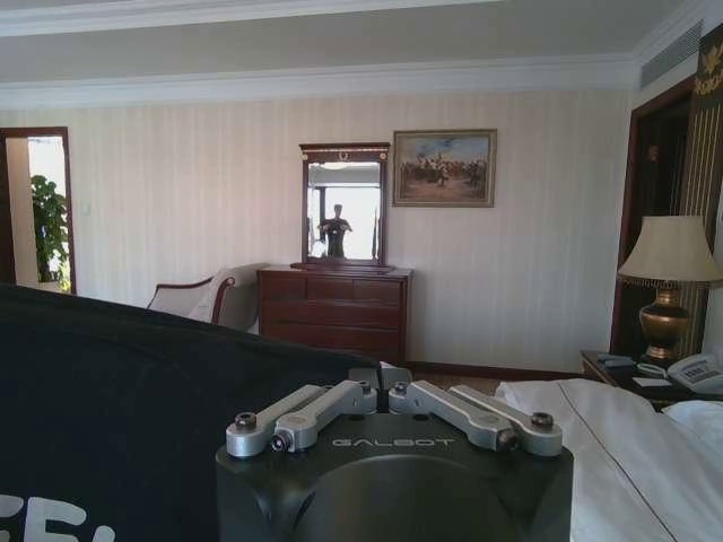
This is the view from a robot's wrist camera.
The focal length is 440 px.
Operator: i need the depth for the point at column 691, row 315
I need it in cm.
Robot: About 222.6 cm.
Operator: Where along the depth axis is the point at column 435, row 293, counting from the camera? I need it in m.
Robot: I'd say 3.573 m.
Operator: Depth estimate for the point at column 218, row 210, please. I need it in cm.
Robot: Roughly 384.1 cm from the viewpoint.
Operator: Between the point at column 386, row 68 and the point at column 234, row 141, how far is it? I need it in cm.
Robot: 139.2 cm or so.
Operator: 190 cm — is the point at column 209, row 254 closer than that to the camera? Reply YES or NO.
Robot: NO
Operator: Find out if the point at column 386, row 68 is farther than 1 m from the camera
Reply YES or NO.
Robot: YES
